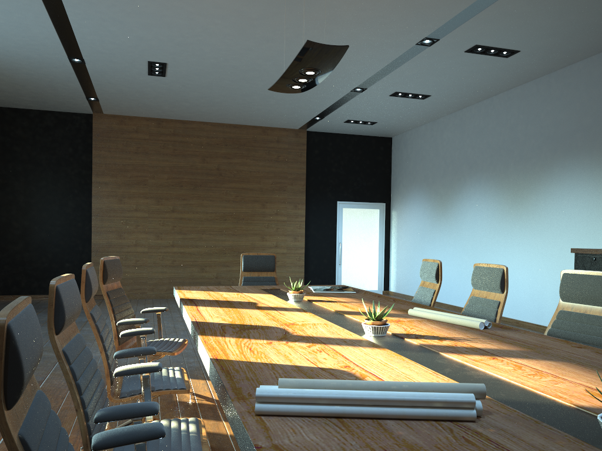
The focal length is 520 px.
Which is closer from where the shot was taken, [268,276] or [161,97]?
[268,276]

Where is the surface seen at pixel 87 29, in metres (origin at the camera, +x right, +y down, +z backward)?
(-2.51, -2.60, -6.13)

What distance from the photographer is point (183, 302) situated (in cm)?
390

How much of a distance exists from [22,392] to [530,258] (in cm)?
779

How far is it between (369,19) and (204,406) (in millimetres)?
4388

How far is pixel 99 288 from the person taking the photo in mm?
10420

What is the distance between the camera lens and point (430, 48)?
655 cm

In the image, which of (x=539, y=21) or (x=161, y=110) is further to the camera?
(x=161, y=110)

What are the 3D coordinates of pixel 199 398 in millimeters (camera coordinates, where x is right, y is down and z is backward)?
(-813, 1187, -4149)

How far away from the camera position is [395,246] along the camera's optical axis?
39.4 ft

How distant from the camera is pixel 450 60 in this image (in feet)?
22.9

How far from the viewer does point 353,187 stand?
1200 centimetres

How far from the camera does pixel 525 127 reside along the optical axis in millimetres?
7896

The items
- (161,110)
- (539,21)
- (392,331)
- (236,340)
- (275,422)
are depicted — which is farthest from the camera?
(161,110)

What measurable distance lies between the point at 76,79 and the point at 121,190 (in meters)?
2.79

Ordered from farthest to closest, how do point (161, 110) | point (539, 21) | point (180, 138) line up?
point (180, 138)
point (161, 110)
point (539, 21)

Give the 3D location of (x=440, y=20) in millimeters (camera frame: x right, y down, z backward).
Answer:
(1529, -2518, -5728)

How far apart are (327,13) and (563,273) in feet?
12.4

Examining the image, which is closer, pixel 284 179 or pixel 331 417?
pixel 331 417

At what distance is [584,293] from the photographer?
3.16m

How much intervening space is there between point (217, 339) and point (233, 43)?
16.5 feet

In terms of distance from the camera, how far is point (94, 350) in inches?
229

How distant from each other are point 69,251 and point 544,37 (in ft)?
29.3
